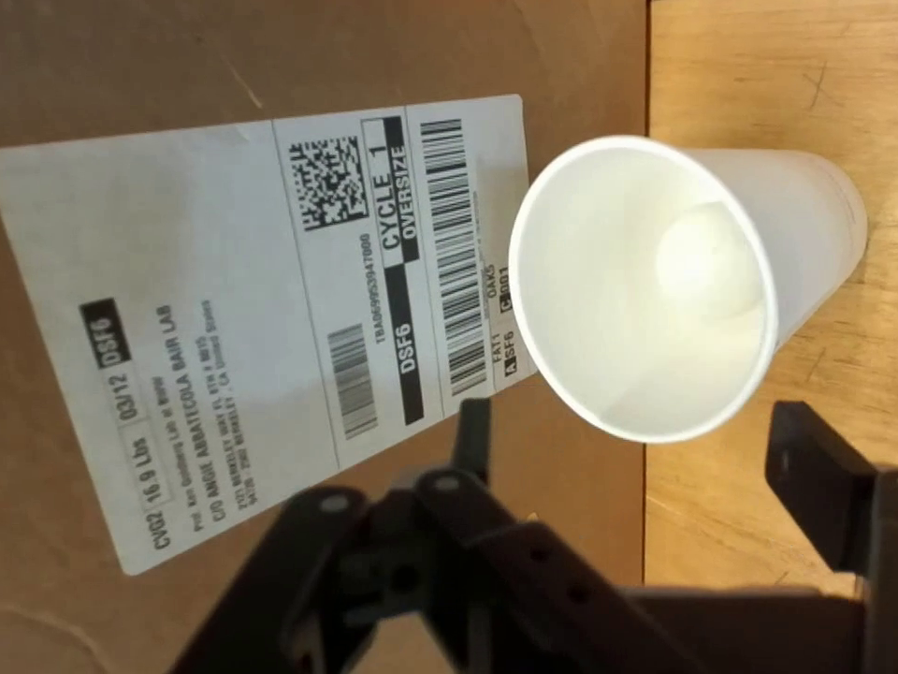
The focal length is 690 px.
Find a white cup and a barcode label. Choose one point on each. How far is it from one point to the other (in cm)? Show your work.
White cup: pixel (685, 249), depth ≈ 25.9 cm
Barcode label: pixel (348, 344), depth ≈ 19.9 cm
Gap in the image plane ≈ 11.9 cm
Depth gap = 25.9 - 19.9 = 6.0 cm
Total distance = √(gap in the image plane² + depth gap²) = √(11.9² + 6.0²) = 13.3 cm
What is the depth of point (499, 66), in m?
0.223
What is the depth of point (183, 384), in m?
0.168
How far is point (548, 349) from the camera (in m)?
0.229
